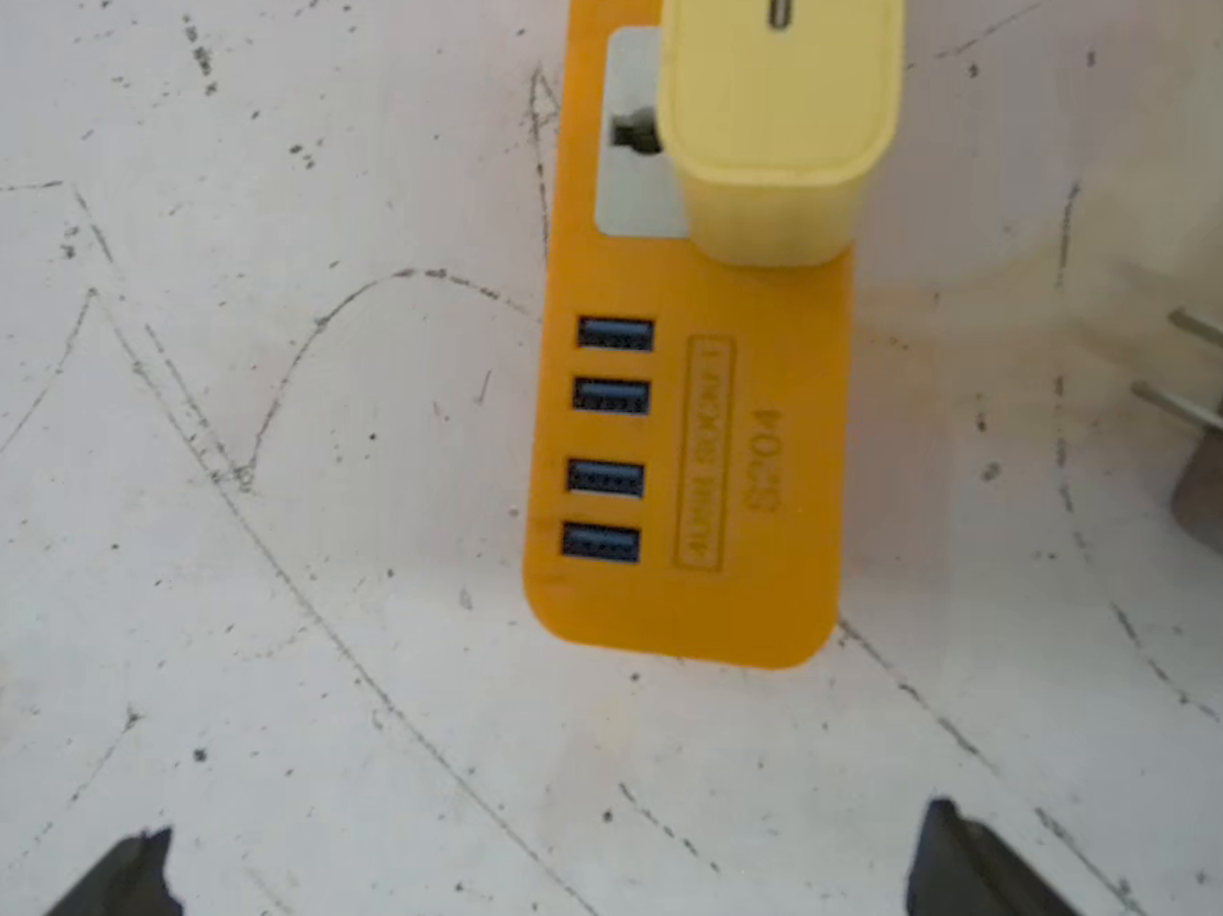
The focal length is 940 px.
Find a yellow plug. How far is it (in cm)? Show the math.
Position in the image: (779, 93)
Opposite edges: (661, 33), (903, 47)
Apparent size = sqrt((903 - 661)^2 + (47 - 33)^2) = 242 px
Actual size ≈ 2.8 cm
Depth = focal length * actual size / apparent size = 940 * 2.8 / 242 = 10.9 cm
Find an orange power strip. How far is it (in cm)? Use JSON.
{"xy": [696, 358], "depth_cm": 14.8}
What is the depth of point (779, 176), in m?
0.107
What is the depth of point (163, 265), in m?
0.206
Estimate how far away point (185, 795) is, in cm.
18.9
